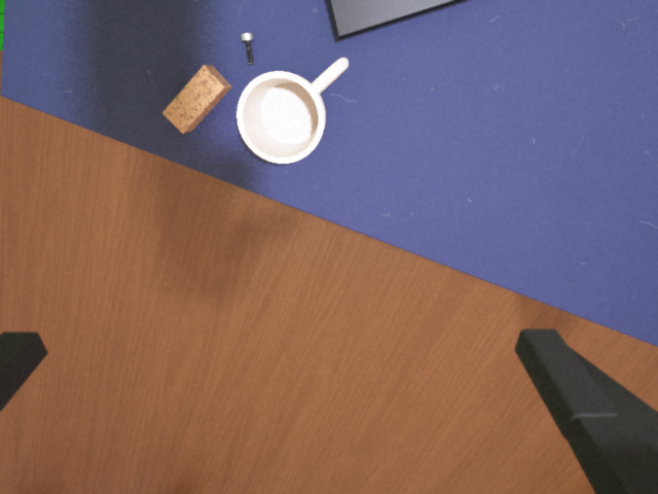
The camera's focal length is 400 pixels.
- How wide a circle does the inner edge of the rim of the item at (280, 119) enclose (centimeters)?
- Around 7 cm.
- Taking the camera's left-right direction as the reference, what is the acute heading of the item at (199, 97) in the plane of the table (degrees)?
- Around 42°.
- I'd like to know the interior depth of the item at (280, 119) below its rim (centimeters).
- Around 6 cm.
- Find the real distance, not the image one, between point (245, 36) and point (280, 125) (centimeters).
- Around 8 cm.
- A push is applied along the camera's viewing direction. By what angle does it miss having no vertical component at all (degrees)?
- Around 67°.
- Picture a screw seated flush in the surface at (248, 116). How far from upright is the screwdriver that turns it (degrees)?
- Around 88°.
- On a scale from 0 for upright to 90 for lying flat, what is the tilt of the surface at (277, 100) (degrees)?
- Around 90°.
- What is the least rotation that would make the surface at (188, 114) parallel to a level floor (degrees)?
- Around 1°.
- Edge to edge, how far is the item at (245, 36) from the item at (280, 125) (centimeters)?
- Around 2 cm.
